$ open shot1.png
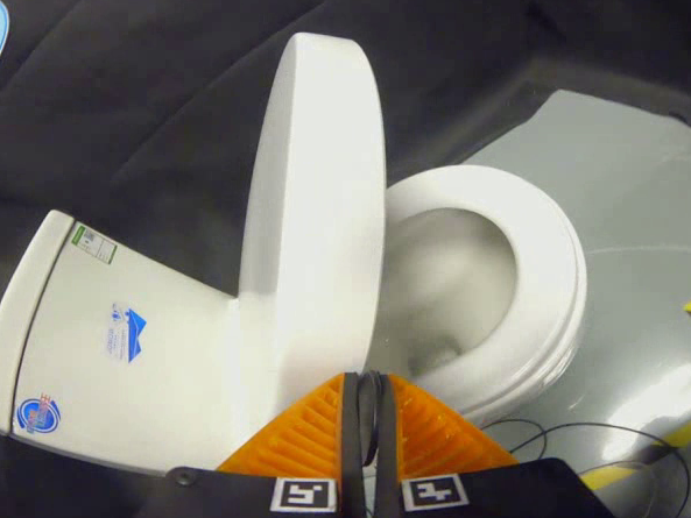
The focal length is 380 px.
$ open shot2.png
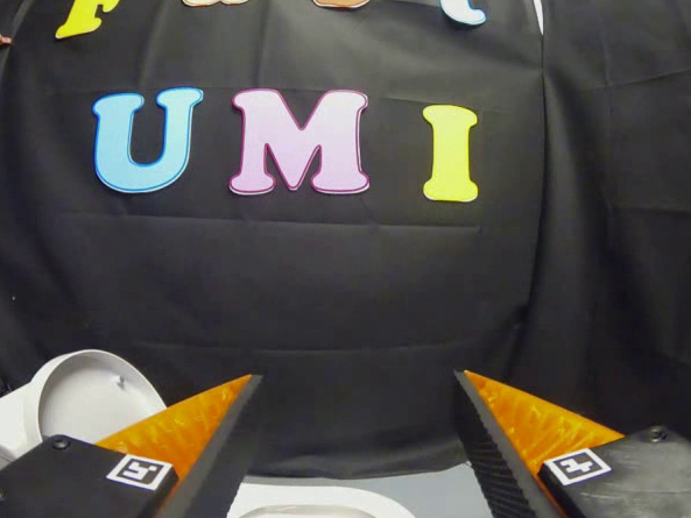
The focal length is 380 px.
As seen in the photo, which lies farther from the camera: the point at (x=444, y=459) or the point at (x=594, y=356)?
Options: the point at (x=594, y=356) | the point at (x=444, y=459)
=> the point at (x=444, y=459)
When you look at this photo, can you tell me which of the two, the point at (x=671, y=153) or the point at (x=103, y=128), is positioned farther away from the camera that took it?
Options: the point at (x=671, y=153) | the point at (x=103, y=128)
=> the point at (x=103, y=128)
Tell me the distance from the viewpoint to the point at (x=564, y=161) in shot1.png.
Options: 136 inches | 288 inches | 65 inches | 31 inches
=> 31 inches
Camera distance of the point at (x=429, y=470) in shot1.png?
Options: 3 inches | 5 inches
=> 3 inches
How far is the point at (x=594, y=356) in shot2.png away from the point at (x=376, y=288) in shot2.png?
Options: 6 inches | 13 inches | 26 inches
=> 26 inches
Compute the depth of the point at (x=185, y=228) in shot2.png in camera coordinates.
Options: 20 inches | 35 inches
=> 35 inches
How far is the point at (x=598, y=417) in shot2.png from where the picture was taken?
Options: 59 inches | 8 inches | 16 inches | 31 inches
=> 31 inches
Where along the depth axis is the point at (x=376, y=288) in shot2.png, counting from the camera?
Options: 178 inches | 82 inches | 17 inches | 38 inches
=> 38 inches
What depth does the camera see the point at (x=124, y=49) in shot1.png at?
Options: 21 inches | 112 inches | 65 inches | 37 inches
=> 21 inches
